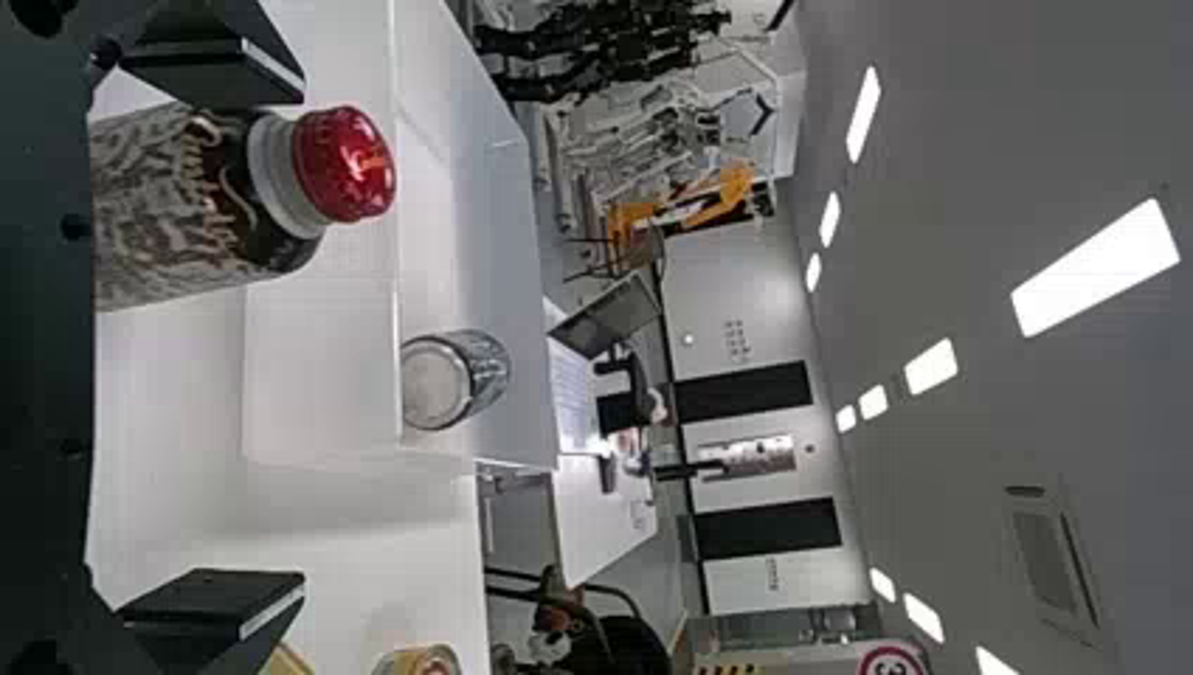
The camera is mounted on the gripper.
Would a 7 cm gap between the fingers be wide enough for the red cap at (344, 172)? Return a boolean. true
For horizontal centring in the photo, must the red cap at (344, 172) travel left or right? right
